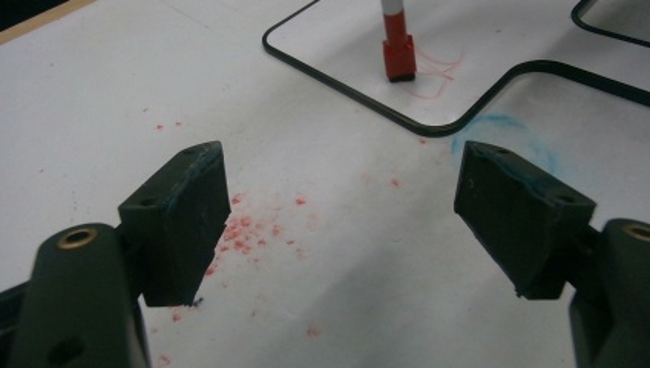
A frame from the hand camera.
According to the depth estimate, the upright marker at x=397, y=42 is 17.5 cm from the camera.
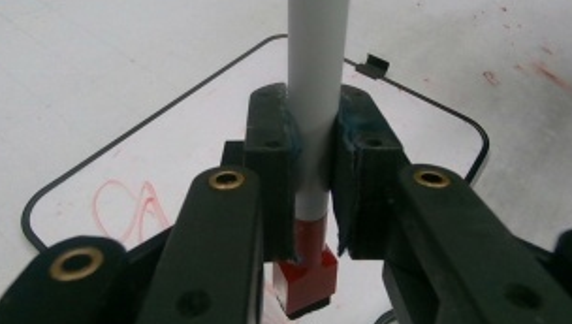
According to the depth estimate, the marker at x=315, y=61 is 8.7 cm from the camera.
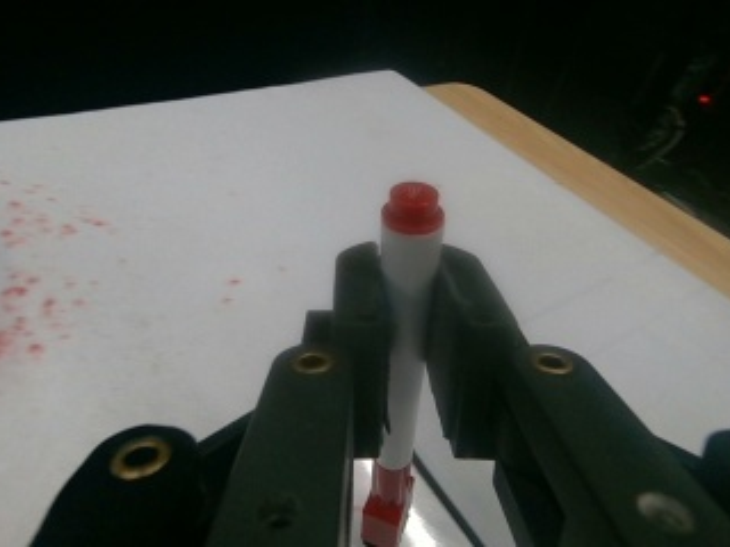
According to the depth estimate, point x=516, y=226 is 29.3 cm from the camera.
